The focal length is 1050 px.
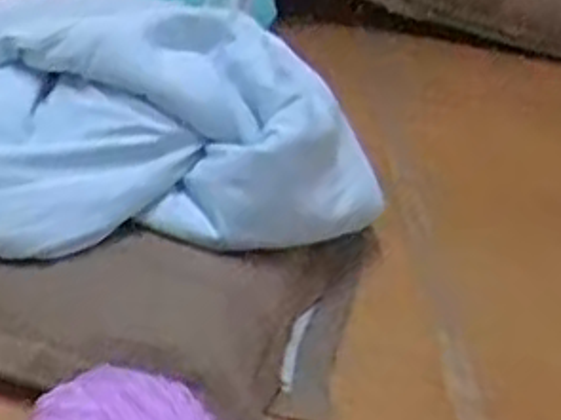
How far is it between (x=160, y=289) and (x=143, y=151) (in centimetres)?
11.9

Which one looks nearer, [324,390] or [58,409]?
[58,409]

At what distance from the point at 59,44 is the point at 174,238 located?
184 mm

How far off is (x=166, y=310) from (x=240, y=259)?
0.246 ft

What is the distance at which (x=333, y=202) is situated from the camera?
0.940 metres

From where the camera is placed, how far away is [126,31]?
34.01 inches

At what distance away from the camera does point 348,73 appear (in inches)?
62.76

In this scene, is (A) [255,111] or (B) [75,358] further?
(A) [255,111]

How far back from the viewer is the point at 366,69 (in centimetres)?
157.6

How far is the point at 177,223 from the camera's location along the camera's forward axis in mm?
858

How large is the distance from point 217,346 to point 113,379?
13.4cm

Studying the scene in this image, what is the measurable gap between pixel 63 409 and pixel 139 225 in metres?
0.220

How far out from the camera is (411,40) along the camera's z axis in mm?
1480

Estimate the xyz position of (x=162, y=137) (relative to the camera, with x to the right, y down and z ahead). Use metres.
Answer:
(-0.098, -0.060, 0.874)

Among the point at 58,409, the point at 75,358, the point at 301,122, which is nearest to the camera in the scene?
the point at 58,409

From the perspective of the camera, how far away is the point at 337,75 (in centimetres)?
162.1

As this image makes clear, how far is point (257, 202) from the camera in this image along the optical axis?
84.9 cm

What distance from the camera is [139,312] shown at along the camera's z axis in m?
0.830

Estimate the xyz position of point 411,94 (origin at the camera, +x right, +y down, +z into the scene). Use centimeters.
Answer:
(17.9, -16.1, 149.2)

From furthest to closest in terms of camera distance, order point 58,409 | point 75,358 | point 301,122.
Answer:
point 301,122, point 75,358, point 58,409

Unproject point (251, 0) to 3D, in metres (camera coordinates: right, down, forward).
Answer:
(-0.039, -0.283, 1.430)

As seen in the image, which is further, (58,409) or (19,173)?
(19,173)

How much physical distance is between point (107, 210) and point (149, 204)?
3.5 centimetres
